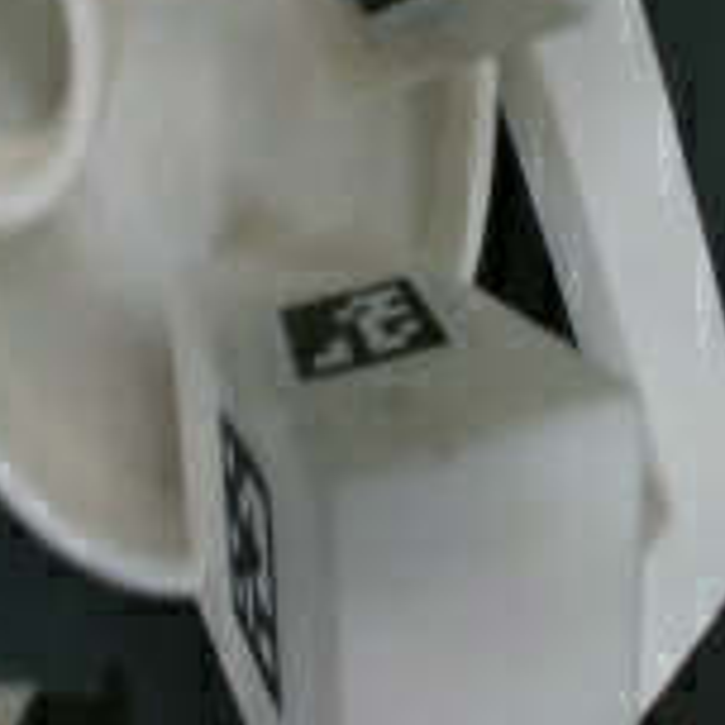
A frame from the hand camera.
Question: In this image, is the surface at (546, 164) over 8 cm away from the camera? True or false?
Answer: True

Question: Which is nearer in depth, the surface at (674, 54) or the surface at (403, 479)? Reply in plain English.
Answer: In the comparison between the surface at (674, 54) and the surface at (403, 479), the closer to the camera is the surface at (403, 479).

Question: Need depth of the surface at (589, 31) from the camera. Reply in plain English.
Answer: The photo places the surface at (589, 31) at a depth of 13.8 cm.

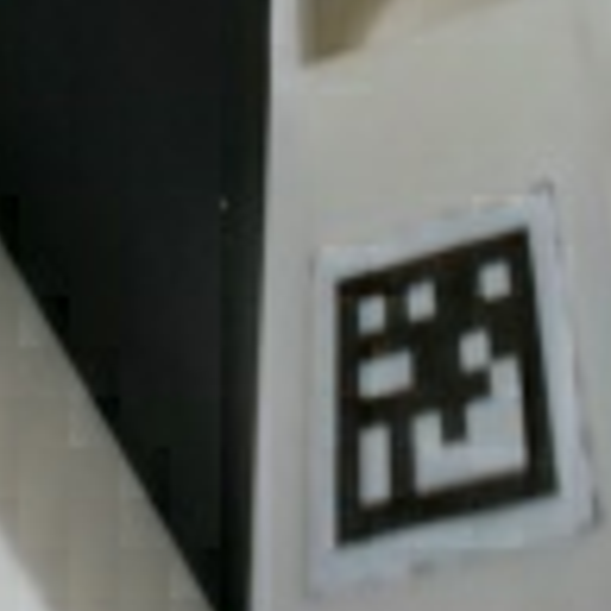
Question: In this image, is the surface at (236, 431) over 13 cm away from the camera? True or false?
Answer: True

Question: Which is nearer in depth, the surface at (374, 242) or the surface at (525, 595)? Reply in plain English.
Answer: In the comparison between the surface at (374, 242) and the surface at (525, 595), the closer to the camera is the surface at (525, 595).

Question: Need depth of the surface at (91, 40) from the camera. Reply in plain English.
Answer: The photo places the surface at (91, 40) at a depth of 15.0 cm.

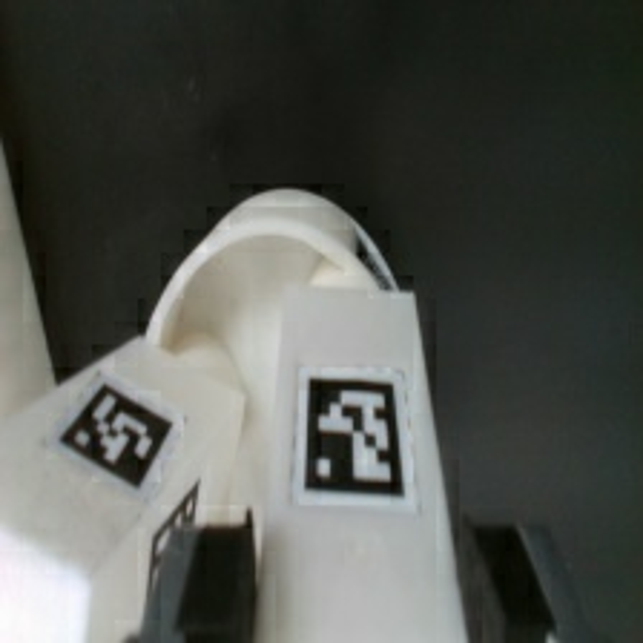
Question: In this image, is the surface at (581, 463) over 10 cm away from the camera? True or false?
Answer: True

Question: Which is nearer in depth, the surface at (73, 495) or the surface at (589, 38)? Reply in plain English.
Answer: In the comparison between the surface at (73, 495) and the surface at (589, 38), the closer to the camera is the surface at (73, 495).

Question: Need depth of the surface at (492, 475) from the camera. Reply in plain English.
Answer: The photo places the surface at (492, 475) at a depth of 17.7 cm.

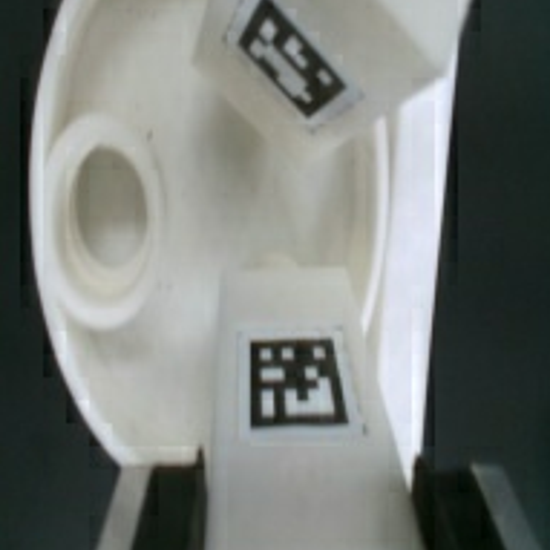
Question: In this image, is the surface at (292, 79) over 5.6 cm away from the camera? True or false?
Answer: True

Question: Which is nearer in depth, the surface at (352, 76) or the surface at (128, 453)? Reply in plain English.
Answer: In the comparison between the surface at (352, 76) and the surface at (128, 453), the closer to the camera is the surface at (352, 76).

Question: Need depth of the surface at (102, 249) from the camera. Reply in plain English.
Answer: The photo places the surface at (102, 249) at a depth of 14.7 cm.

